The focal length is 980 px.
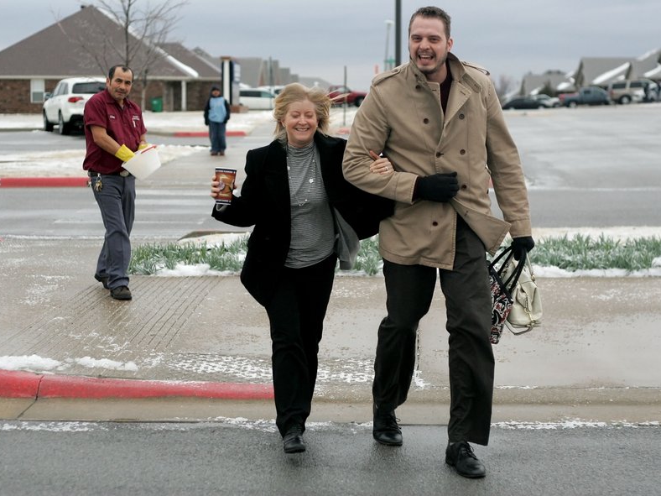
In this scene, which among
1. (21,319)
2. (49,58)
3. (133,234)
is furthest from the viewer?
(49,58)

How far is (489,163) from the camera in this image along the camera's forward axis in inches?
183

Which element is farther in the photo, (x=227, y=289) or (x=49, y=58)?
(x=49, y=58)

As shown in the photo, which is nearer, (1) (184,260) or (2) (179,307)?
(2) (179,307)

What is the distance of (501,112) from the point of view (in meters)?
4.71

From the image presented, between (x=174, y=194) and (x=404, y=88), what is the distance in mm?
12914

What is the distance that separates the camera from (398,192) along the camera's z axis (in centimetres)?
441

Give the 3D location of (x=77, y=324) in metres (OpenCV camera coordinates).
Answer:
(-1.77, 0.53, 6.83)

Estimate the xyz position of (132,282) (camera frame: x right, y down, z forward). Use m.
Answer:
(-1.68, 0.29, 8.26)

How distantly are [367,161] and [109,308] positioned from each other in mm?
3461

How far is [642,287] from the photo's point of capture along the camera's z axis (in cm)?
803

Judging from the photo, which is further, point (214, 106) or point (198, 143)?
point (198, 143)

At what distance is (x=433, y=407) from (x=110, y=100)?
143 inches

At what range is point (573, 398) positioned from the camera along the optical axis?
5521 millimetres

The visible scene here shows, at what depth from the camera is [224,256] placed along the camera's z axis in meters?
8.80

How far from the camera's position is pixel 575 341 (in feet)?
21.5

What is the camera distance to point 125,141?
24.5ft

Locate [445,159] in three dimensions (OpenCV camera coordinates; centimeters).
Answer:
(52, -41, 445)

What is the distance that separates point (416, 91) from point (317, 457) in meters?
1.77

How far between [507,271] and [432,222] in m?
0.56

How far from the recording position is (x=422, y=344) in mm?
6508

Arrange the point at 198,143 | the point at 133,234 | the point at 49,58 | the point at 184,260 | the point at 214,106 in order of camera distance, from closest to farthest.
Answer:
the point at 184,260 → the point at 133,234 → the point at 214,106 → the point at 198,143 → the point at 49,58

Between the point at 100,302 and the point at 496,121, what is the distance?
3.98 metres
